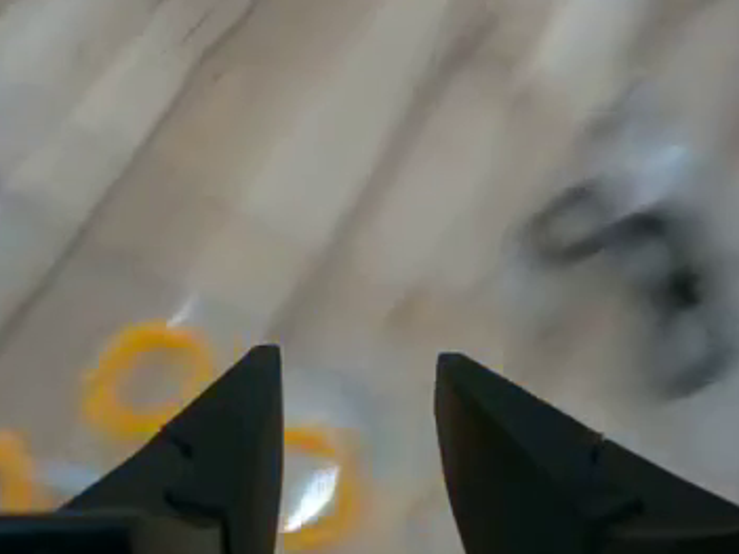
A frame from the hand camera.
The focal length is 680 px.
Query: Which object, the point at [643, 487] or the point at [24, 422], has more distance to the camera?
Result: The point at [24, 422]
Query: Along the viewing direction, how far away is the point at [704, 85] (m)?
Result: 0.392m
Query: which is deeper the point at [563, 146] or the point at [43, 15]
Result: The point at [563, 146]
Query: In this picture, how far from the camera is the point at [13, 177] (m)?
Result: 0.278m
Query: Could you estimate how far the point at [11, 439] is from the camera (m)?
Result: 0.252m
